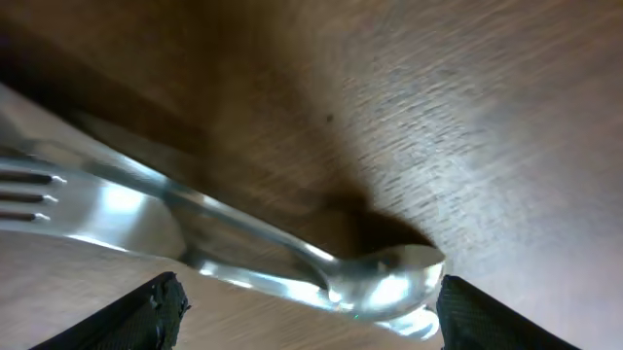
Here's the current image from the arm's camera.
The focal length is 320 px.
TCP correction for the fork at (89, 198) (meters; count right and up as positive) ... [-0.06, +0.03]
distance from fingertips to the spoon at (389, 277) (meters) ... 0.04
